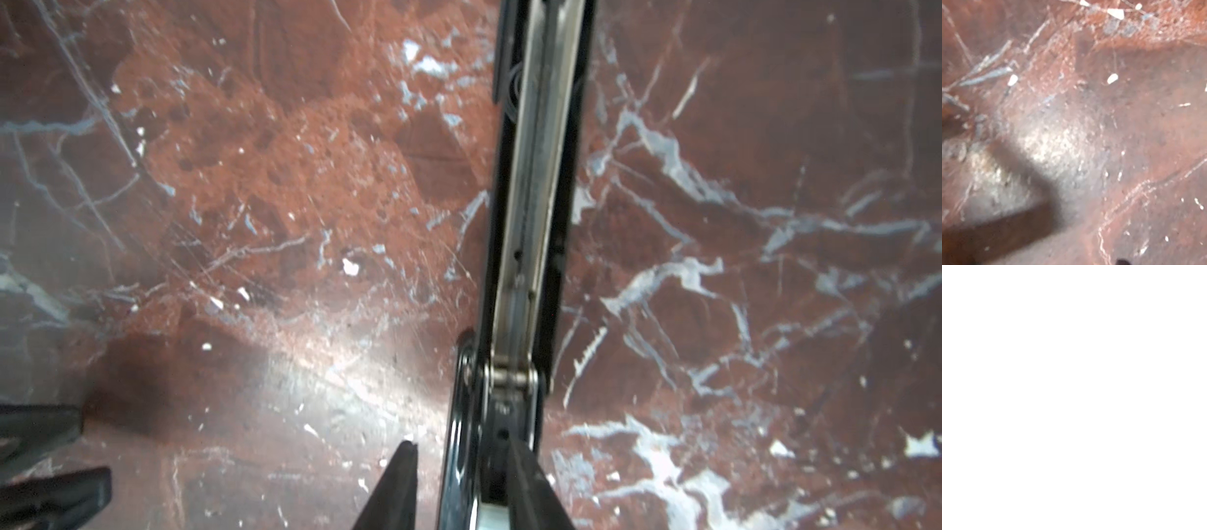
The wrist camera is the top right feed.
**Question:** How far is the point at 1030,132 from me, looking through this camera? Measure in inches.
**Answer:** ~3.6 inches

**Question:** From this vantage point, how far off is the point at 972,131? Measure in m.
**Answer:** ~0.084 metres

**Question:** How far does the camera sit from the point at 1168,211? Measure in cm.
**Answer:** ~13.8 centimetres

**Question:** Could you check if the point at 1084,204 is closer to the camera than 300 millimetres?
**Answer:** yes

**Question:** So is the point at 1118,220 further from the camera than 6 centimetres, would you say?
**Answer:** yes

